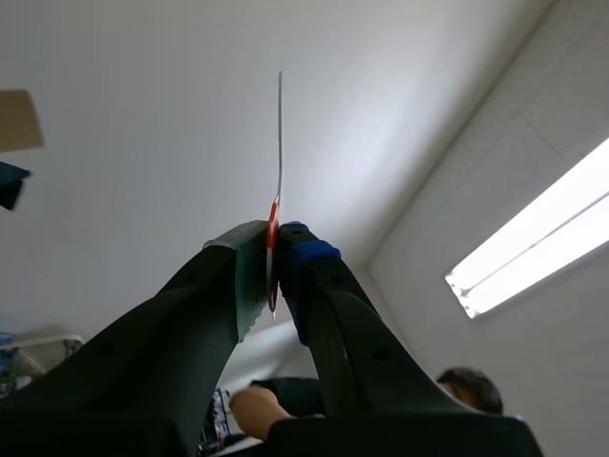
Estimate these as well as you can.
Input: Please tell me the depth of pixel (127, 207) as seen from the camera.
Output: 129.6 centimeters
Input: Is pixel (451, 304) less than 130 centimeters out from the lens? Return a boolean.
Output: false
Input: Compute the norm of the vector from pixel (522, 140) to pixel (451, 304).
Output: 99.0 centimeters
